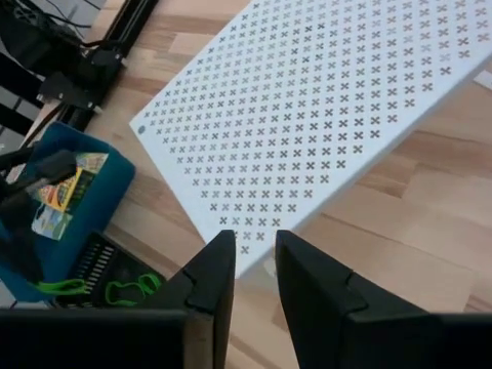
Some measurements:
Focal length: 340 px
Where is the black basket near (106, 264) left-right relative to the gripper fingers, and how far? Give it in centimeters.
Looks like 17.9 centimeters to the left.

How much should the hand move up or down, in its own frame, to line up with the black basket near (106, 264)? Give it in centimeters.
It's 21.8 centimeters down in the gripper's frame.

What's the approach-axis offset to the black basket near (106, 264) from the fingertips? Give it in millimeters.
Still 313 millimeters.

